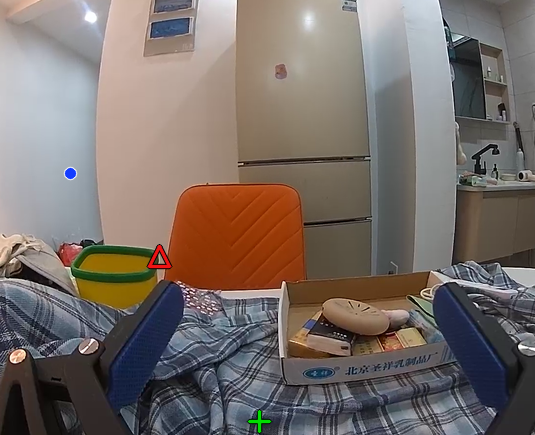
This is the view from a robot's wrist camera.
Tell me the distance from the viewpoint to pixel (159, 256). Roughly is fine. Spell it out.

One thousand seven hundred twenty-one millimetres.

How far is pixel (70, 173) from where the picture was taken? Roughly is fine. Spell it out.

Two thousand eight hundred nine millimetres.

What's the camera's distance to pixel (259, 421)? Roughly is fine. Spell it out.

Two hundred nineteen millimetres.

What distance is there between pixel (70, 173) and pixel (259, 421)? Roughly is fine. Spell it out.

Three thousand four hundred seventy-nine millimetres.

